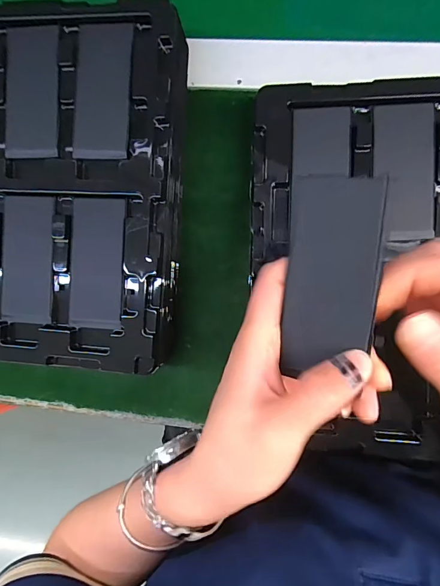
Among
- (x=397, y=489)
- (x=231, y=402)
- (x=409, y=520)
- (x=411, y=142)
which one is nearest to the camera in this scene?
(x=231, y=402)

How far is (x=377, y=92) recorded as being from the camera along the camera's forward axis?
27.1 cm

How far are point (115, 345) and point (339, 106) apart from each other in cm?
24.7

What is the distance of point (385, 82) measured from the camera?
0.882 ft

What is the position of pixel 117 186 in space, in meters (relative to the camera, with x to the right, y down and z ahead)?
(-0.077, -0.080, 0.277)

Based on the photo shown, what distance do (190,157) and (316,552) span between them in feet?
0.975

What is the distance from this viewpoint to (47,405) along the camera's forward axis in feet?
1.143

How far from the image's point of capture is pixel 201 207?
0.331 meters

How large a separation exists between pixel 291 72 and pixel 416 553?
1.097 ft

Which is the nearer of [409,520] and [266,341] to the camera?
[266,341]

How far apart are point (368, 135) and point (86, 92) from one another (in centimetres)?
21.5

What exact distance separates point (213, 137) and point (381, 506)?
0.301 metres

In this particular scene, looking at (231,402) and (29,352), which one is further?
(29,352)

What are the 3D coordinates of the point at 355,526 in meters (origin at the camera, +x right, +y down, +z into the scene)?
(0.073, 0.126, 0.200)

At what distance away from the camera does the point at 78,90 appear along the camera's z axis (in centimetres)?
27.9

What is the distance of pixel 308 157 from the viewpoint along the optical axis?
0.280m

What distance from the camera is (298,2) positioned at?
327 millimetres

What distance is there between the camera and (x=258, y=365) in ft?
0.590

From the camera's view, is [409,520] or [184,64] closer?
[409,520]

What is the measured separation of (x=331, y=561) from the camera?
0.183 metres

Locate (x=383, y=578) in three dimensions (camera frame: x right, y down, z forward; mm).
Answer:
(77, 135, 175)

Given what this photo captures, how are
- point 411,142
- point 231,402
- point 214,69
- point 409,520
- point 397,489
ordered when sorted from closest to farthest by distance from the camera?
1. point 231,402
2. point 409,520
3. point 397,489
4. point 411,142
5. point 214,69

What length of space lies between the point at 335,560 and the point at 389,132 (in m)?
0.276
